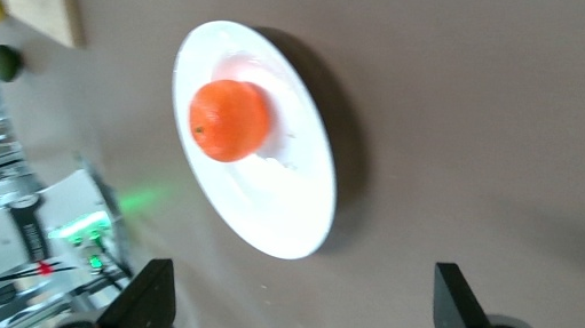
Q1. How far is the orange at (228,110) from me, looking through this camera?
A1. 361 mm.

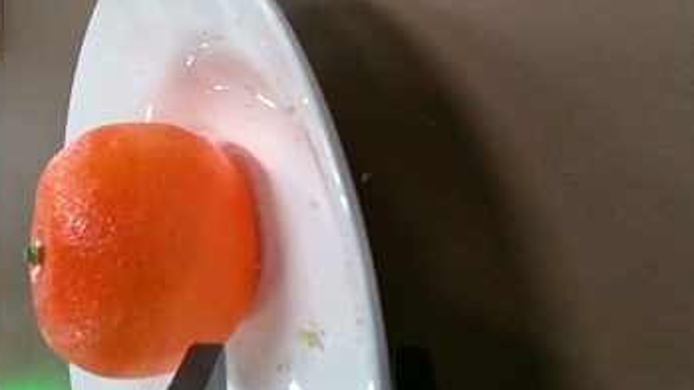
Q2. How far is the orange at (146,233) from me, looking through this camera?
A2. 190 mm.

